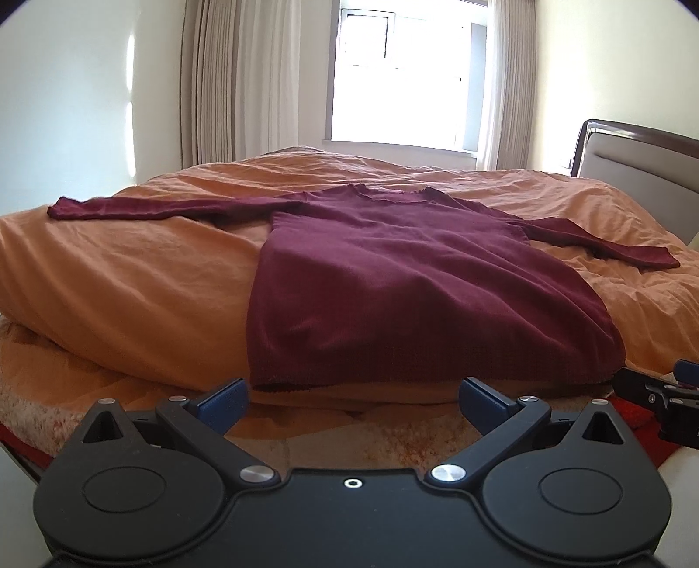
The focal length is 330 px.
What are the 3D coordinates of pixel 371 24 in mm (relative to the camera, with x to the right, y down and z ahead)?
(192, -3059, 2637)

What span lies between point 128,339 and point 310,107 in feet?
9.431

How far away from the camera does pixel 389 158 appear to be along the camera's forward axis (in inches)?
109.33

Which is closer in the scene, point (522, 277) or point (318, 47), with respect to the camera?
point (522, 277)

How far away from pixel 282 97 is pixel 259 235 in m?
2.643

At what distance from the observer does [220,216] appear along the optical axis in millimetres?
442

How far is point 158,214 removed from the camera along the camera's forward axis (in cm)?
39.4

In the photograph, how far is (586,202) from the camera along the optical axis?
710mm

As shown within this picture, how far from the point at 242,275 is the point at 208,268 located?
0.135 ft

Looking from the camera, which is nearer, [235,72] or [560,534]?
[560,534]

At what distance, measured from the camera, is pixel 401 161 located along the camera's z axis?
278.8 cm

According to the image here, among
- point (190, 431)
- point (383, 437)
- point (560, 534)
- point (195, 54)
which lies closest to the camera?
point (560, 534)

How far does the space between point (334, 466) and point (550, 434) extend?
0.184m

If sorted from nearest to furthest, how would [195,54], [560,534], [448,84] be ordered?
[560,534] < [195,54] < [448,84]

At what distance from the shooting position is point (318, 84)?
2415mm

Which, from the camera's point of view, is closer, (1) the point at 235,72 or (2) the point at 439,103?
(1) the point at 235,72

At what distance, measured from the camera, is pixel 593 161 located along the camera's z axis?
145.8 cm

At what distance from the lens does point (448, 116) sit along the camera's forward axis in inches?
124.00

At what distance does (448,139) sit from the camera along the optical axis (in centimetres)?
327.6

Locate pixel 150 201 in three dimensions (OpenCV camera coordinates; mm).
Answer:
(-319, -158, 423)

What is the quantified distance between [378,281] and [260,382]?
0.429 ft

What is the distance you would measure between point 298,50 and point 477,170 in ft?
6.479

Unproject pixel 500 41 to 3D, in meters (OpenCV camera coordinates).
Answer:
(1.314, -2.354, 2.020)
